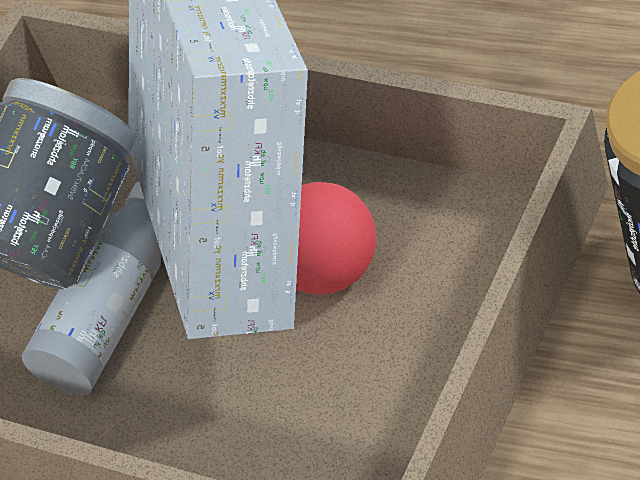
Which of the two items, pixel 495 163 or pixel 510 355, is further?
pixel 495 163

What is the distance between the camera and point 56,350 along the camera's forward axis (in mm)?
1293

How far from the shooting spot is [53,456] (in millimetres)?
1221

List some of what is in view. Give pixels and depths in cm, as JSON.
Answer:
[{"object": "bottle", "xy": [97, 302], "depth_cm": 131.2}, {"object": "jar", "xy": [56, 180], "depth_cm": 126.6}]

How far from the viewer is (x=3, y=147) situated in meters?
1.27

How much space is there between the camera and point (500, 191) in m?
1.34

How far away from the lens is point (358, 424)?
1268 mm

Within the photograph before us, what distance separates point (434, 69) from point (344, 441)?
11.05 inches

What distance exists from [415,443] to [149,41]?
0.906 feet

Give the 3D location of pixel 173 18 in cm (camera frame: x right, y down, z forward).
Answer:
(-7.9, -11.9, 118.8)

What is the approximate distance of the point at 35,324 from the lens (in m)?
1.37

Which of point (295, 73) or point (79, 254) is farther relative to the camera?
point (79, 254)

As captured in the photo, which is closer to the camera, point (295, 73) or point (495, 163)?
point (295, 73)

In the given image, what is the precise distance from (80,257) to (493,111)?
25.6 centimetres

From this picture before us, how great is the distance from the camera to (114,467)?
3.943 ft

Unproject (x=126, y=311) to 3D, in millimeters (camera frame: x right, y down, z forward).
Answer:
(-116, 43, 1325)

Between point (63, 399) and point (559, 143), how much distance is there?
0.33m

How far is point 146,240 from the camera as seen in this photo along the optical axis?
1339 mm
